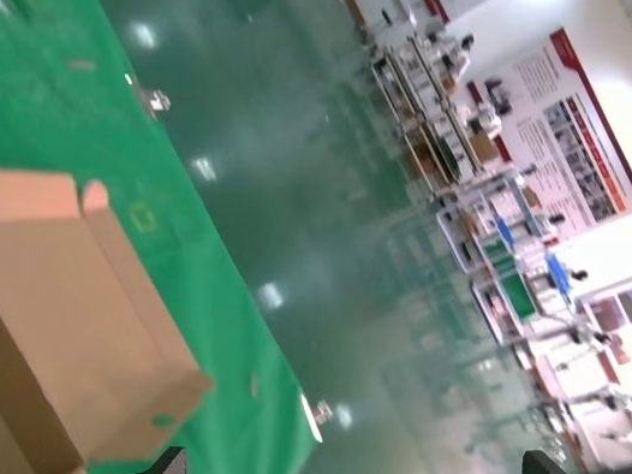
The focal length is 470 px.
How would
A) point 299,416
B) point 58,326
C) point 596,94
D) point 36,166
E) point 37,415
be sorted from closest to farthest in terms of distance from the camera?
point 37,415, point 58,326, point 36,166, point 299,416, point 596,94

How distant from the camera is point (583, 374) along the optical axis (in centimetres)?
606.2

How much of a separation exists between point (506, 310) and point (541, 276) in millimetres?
619

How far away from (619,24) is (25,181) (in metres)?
6.83

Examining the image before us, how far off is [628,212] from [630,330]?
1502mm

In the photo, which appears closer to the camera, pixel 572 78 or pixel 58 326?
pixel 58 326

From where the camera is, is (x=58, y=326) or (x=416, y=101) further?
(x=416, y=101)

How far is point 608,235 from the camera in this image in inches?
229.05

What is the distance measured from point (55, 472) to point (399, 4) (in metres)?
6.83

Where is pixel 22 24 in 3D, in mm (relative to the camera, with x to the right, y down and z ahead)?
(-381, -275, 627)

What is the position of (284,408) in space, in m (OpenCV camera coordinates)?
(-0.050, 0.269, 0.728)

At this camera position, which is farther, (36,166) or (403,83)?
(403,83)

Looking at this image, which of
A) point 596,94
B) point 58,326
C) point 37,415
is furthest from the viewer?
point 596,94

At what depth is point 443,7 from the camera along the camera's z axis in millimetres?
6116

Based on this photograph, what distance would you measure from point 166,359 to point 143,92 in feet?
1.49

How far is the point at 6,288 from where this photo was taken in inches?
16.44

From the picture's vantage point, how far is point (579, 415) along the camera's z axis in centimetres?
613.1

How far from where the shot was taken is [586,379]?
19.854ft

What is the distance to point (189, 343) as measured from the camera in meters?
0.62

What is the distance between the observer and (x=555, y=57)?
577.9 centimetres

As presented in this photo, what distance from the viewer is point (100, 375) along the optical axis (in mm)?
468

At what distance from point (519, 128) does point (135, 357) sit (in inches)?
249.95

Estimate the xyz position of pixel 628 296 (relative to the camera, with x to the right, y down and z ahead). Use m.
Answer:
(3.955, 0.751, 5.775)
